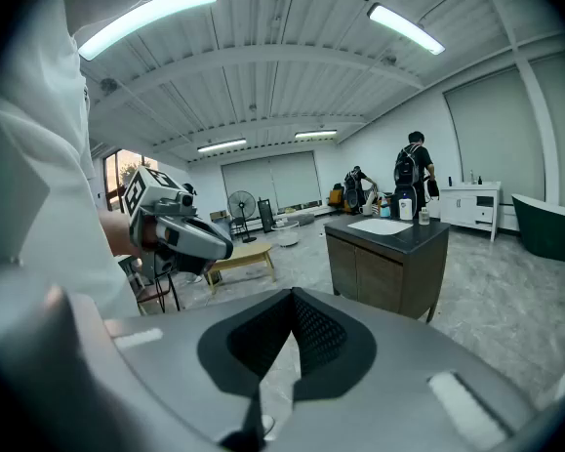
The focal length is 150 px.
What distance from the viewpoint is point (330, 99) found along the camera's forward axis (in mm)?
2408

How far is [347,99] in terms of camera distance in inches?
95.02

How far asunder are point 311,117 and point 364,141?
1.98m

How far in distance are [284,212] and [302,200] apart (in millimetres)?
870

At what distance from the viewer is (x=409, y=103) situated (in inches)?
77.94

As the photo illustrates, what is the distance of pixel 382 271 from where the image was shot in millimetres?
666

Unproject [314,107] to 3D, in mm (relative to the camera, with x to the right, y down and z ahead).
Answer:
(697, -2697, 2750)

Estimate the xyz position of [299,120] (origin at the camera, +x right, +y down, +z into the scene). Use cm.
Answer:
(37.2, -257.4, 310.5)

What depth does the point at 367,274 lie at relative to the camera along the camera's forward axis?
0.80 meters

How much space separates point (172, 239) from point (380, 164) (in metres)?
4.79

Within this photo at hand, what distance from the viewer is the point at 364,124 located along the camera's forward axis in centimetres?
341.9

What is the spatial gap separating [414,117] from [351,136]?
2440mm

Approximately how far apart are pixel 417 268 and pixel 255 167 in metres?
5.50

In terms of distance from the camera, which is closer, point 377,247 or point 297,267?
point 377,247

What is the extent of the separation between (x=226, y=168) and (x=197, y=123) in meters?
2.57

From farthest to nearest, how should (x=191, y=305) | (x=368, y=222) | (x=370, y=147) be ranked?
(x=370, y=147), (x=191, y=305), (x=368, y=222)

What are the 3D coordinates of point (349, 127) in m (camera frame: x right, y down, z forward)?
(2.190, -3.269, 4.006)

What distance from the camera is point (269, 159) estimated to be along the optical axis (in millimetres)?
5194

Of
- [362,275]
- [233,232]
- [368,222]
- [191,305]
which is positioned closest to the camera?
[362,275]

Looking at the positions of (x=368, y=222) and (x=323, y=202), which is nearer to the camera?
(x=368, y=222)

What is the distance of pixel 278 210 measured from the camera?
5674 mm

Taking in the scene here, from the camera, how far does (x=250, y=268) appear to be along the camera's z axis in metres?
2.47
